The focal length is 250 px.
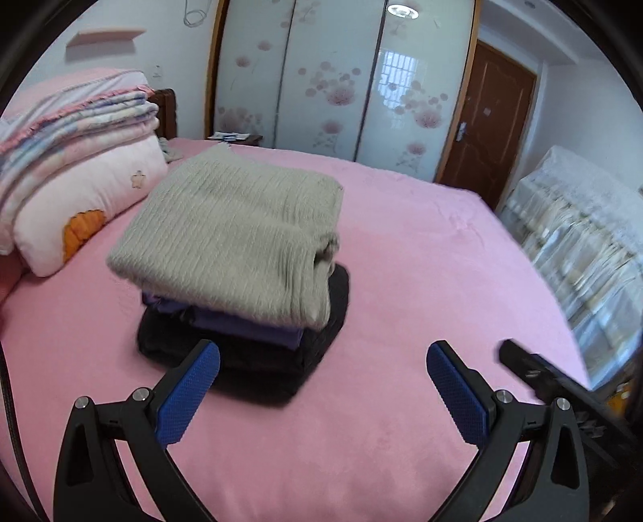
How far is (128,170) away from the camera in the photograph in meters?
0.546

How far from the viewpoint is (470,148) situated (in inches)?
81.27

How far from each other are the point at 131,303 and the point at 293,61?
2.011m

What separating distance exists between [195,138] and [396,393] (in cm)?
227.5

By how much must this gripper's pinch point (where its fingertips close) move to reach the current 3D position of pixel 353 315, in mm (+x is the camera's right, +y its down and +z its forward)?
(62, 43, 317)

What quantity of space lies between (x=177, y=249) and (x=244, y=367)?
15.4 cm

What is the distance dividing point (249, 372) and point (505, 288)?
2.303 ft

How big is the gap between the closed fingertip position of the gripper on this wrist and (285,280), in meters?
0.101

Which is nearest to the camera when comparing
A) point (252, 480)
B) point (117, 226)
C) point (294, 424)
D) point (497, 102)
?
point (252, 480)

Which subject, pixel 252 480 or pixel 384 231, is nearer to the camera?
pixel 252 480

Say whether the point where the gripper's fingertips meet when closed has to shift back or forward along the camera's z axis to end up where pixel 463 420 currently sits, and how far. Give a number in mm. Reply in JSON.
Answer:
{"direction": "back", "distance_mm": 61}

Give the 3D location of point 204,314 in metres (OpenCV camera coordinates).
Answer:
(-0.140, 0.050, 0.273)

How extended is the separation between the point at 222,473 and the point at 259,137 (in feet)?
6.847

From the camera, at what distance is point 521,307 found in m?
0.521

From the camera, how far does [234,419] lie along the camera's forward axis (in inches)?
10.83

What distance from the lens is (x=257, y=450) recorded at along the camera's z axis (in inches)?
9.73

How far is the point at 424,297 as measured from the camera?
51.1 cm

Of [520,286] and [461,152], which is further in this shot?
[461,152]

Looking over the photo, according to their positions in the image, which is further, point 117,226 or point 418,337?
point 117,226

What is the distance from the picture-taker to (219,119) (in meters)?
1.785

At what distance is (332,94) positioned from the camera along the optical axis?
155.1 cm

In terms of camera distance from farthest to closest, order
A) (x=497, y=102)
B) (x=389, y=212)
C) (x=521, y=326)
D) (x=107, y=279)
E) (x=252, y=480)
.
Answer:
1. (x=497, y=102)
2. (x=389, y=212)
3. (x=521, y=326)
4. (x=107, y=279)
5. (x=252, y=480)

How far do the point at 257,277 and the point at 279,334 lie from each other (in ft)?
0.254

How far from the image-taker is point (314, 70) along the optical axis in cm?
143.3

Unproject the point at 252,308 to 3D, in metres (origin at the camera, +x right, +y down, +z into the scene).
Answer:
(-0.058, 0.030, 0.206)

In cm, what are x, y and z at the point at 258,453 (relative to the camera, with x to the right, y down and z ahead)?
(-7.8, 22.8, 24.5)

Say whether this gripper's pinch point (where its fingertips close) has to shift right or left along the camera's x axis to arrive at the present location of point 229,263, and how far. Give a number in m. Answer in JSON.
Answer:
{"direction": "left", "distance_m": 0.086}
